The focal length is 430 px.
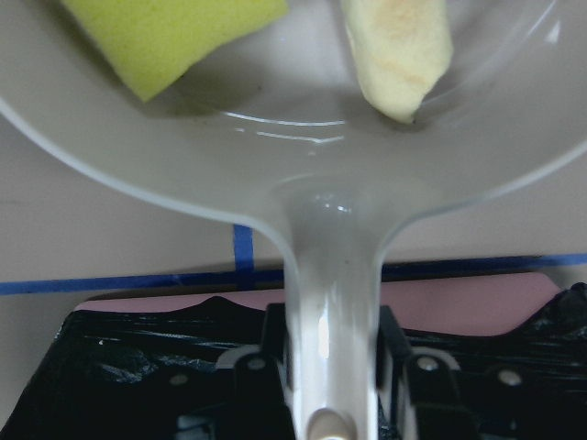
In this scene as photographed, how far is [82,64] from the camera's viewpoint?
0.518 ft

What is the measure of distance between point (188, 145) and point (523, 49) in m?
0.136

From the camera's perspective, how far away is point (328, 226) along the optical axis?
15.2cm

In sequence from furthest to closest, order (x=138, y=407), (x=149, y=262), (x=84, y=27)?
(x=149, y=262) > (x=84, y=27) > (x=138, y=407)

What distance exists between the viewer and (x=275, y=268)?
256mm

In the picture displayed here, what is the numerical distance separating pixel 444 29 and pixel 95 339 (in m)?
0.221

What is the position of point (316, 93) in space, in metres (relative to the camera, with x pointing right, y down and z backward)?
(0.007, -0.054, -0.184)

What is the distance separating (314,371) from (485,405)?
59mm

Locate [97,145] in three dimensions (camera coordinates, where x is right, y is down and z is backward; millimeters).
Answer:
(-67, -24, -140)

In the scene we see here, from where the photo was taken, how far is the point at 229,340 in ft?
0.732

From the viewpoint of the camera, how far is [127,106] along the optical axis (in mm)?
164

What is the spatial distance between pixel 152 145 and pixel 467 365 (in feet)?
0.582

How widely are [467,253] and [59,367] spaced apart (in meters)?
0.234

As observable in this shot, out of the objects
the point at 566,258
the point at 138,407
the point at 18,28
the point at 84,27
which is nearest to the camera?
the point at 138,407

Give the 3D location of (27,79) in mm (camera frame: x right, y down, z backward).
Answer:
(-86, -44, -134)

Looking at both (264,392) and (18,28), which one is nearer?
(264,392)

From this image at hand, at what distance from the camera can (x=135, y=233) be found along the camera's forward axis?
0.232 metres

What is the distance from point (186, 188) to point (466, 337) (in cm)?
16.6

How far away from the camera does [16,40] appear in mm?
136

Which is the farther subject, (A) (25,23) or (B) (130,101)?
(B) (130,101)

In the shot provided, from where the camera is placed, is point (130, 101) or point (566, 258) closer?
point (130, 101)

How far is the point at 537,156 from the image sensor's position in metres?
0.142

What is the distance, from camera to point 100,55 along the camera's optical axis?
16.7 cm
